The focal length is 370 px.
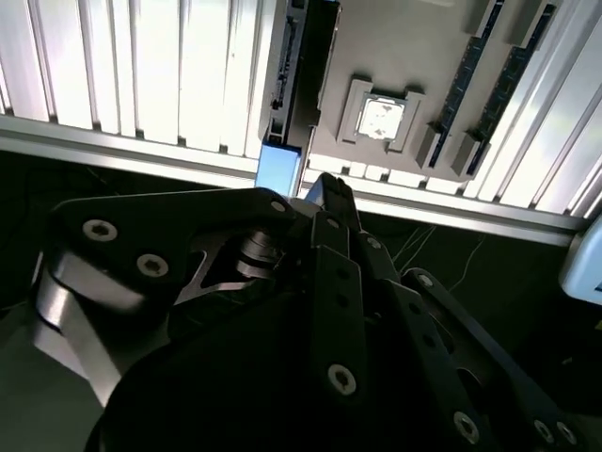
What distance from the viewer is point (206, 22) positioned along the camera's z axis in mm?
298

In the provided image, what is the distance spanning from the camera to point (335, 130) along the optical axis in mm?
336

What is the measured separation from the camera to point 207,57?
1.026 ft

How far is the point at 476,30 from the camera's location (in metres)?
0.273

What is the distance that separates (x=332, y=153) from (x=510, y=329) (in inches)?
69.88

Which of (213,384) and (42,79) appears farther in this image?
(42,79)

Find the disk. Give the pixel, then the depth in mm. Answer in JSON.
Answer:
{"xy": [303, 75], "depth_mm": 172}

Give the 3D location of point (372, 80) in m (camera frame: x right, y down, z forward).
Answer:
(0.061, -0.121, 0.312)

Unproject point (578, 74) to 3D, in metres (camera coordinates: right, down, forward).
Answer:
(0.238, -0.128, 0.315)

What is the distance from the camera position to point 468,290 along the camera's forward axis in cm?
158.0

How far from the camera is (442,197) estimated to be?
0.380 metres

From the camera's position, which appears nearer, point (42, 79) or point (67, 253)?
point (67, 253)

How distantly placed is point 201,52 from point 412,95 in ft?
0.591

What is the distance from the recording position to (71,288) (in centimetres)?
7.1

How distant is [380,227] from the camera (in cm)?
139.5

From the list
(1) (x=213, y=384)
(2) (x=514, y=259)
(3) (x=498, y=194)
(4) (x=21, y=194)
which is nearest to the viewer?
(1) (x=213, y=384)

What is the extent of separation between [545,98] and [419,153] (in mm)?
117

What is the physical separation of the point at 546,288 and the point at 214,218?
1.858m
